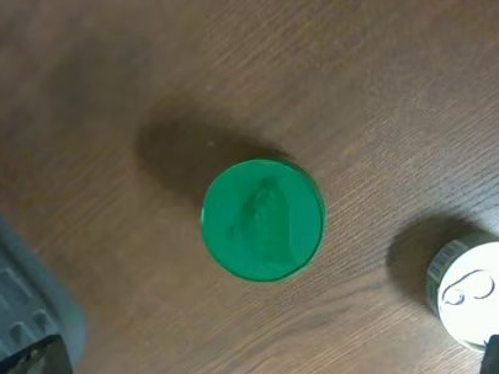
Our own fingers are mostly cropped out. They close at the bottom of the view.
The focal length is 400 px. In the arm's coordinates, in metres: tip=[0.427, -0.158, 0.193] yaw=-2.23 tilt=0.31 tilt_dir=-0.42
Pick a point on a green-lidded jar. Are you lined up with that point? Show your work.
Green-lidded jar: pixel (261, 220)
Going straight down, the gripper lands at: (296, 248)
Gap right in the picture ≈ -0.018 m
Gap up in the picture ≈ 0.014 m
Picture right, in the arm's axes = (cos(yaw), sin(yaw)) = (cos(-2.23), sin(-2.23)) = (-0.612, -0.790)
Picture up, in the arm's axes = (-sin(yaw), cos(yaw)) = (0.790, -0.612)
Move = gap right × picture right + gap up × picture up = -0.018 × (-0.612, -0.790) + 0.014 × (0.790, -0.612) = (0.022, 0.006) m
Goal = tip + move = (0.427, -0.158) + (0.022, 0.006) = (0.449, -0.152) m
Distance to move = √(0.022² + 0.006²) = 0.023 m
Lined up (within 0.02 m)? 0.023 ≥ 0.02, so no
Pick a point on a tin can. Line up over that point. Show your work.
Tin can: pixel (490, 292)
Going straight down, the gripper lands at: (296, 248)
Gap right in the picture ≈ 0.125 m
Gap up in the picture ≈ -0.039 m
Picture right, in the arm's axes = (cos(yaw), sin(yaw)) = (cos(-2.23), sin(-2.23)) = (-0.612, -0.790)
Picture up, in the arm's axes = (-sin(yaw), cos(yaw)) = (0.790, -0.612)
Move = gap right × picture right + gap up × picture up = 0.125 × (-0.612, -0.790) + (-0.039) × (0.790, -0.612) = (-0.107, -0.075) m
Goal = tip + move = (0.427, -0.158) + (-0.107, -0.075) = (0.320, -0.233) m
Distance to move = √((-0.107)² + (-0.075)²) = 0.131 m
Lined up before the move (within 0.02 m)? 0.131 ≥ 0.02, so no
